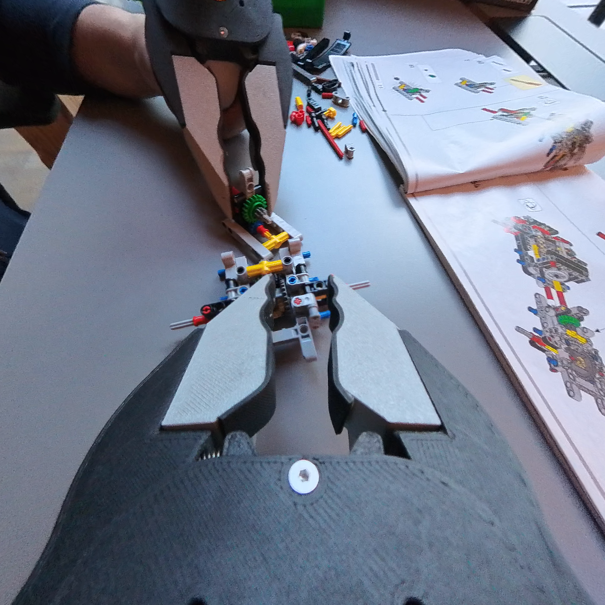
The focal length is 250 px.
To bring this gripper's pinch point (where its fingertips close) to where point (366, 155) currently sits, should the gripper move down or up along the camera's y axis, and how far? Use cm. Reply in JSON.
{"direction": "up", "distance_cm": 13.7}

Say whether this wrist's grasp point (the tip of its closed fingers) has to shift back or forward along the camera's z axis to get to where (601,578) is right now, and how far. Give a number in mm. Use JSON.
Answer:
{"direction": "back", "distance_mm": 31}

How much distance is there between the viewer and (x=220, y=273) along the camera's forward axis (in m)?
0.189

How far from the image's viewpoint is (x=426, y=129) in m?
0.263

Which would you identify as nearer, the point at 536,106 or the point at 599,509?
the point at 599,509

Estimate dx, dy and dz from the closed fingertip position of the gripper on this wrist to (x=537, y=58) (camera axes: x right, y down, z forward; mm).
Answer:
(335, -333, 208)

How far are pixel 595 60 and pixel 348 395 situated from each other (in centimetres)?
61.9

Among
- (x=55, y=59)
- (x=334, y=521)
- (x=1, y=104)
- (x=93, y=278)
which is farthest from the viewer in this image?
(x=1, y=104)

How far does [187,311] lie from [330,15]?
1.789ft

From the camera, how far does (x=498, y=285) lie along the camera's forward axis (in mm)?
189

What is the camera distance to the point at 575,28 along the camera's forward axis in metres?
0.405

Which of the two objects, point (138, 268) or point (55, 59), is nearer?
point (138, 268)

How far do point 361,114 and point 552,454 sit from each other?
0.344 m

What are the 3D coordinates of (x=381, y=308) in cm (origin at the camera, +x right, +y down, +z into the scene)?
(5.8, 0.4, 18.5)

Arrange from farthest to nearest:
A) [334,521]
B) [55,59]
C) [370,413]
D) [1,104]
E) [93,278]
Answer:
[1,104] > [55,59] > [93,278] > [370,413] > [334,521]

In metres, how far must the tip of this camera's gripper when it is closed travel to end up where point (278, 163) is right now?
0.103

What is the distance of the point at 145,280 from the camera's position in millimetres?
193

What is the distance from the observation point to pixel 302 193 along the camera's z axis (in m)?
0.237

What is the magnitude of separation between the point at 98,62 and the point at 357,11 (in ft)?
1.386

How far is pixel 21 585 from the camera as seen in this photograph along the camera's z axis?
11.9cm

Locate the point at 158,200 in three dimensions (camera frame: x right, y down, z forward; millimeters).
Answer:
(-131, -93, 231)

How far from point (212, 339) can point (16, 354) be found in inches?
6.93

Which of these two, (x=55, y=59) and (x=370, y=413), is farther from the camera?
(x=55, y=59)

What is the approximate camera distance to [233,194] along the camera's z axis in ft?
0.635

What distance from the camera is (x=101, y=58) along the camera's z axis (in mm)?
249

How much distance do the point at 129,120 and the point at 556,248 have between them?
0.437 m

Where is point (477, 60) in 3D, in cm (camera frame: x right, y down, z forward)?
(23.8, -33.0, 34.6)
